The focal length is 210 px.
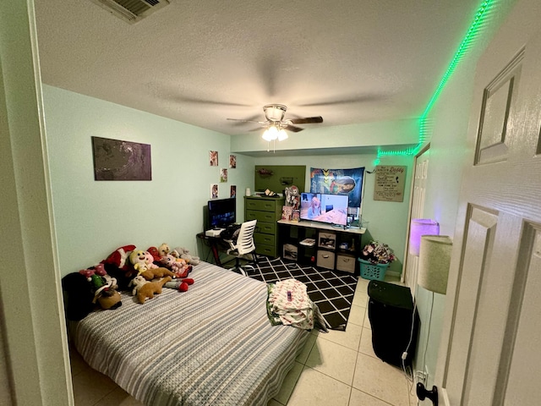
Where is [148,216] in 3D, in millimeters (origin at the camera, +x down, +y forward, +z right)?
(182, 2742, -1596)

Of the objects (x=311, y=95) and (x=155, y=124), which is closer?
(x=311, y=95)

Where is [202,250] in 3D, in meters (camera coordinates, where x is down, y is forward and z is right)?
(0.82, 3.59, -1.16)

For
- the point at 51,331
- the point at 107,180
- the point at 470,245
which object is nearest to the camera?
the point at 51,331

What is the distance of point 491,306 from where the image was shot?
0.47 meters

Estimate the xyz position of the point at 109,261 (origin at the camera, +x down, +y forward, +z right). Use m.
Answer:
(0.64, 2.29, -1.76)

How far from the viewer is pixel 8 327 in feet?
1.03

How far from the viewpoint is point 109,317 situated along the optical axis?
1804 mm

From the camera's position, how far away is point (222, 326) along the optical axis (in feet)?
5.80

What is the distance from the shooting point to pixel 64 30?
1120 millimetres

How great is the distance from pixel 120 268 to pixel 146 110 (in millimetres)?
1860

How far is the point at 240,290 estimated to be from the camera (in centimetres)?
232

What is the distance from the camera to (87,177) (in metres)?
2.15

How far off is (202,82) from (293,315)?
2171 mm

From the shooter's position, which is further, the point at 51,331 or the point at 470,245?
the point at 470,245

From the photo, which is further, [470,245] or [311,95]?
[311,95]

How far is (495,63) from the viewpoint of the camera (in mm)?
553

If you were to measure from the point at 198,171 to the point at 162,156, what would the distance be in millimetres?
627

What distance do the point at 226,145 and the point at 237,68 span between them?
8.05 ft

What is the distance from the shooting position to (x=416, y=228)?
1455 millimetres

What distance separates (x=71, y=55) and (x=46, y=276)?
173cm

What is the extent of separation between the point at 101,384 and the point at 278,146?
336 cm

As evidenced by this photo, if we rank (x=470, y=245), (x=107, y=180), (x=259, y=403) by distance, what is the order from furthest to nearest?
(x=107, y=180) > (x=259, y=403) > (x=470, y=245)
